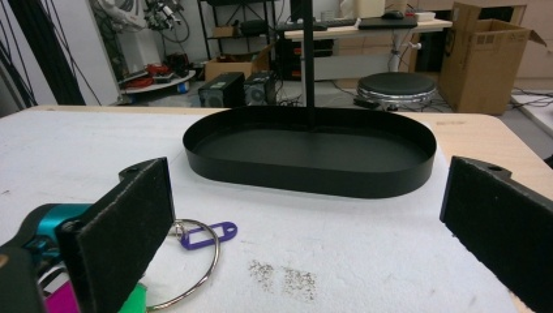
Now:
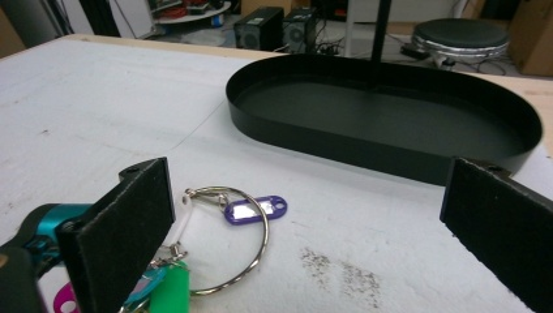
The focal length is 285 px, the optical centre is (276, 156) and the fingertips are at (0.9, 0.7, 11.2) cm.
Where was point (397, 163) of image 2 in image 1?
[329, 184]
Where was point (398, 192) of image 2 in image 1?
[332, 207]
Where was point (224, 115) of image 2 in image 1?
[183, 162]
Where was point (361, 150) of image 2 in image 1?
[299, 176]
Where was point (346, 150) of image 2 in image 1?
[287, 178]
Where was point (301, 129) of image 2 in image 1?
[248, 164]
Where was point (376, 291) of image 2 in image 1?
[312, 286]
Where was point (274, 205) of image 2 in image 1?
[226, 229]
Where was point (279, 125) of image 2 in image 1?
[229, 163]
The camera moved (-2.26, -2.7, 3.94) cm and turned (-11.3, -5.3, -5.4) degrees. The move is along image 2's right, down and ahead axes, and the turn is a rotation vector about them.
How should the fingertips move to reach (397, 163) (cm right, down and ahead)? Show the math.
Same point in image 1: (329, 184)
Lens distortion: small
With the camera's turn undone = (329, 184) rotated by (11.3, 5.3, 5.4) degrees = (356, 134)
Parallax in x = 356 − 397 = -41 px
Pixels from centre = 356 − 276 = 80 px
Depth = (focal length × move right − pixels from centre × move ahead) / parallax = (285 × (-2.26) − 80 × 3.94) / (-41) = (-644.1 − 315.2) / (-41) = -959.3 / (-41) = 23.4 cm
Right of the camera = (x − centre x) × depth / focal length = (397 − 276) × 23.4 / 285 = 9.9 cm
Down from the camera = (y − centre y) × depth / focal length = (163 − 156) × 23.4 / 285 = 0.6 cm
Offset = (right, down, depth) − fingertips = (9.9, 0.6, 23.4) − (0.9, 0.7, 11.2) = (9.0, -0.1, 12.2) cm
Would closing now pinch that exact spot? no
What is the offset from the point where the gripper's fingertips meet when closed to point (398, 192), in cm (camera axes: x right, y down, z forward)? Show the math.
Same point in image 1: (332, 207)
Lens distortion: small
With the camera's turn undone = (332, 207) rotated by (11.3, 5.3, 5.4) degrees = (356, 157)
Parallax in x = 356 − 398 = -42 px
Pixels from centre = 356 − 276 = 80 px
Depth = (focal length × move right − pixels from centre × move ahead) / parallax = (285 × (-2.26) − 80 × 3.94) / (-42) = (-644.1 − 315.2) / (-42) = -959.3 / (-42) = 22.8 cm
Right of the camera = (x − centre x) × depth / focal length = (398 − 276) × 22.8 / 285 = 9.8 cm
Down from the camera = (y − centre y) × depth / focal length = (192 − 156) × 22.8 / 285 = 2.9 cm
Offset = (right, down, depth) − fingertips = (9.8, 2.9, 22.8) − (0.9, 0.7, 11.2) = (8.9, 2.2, 11.6) cm
Would closing now pinch that exact spot? no
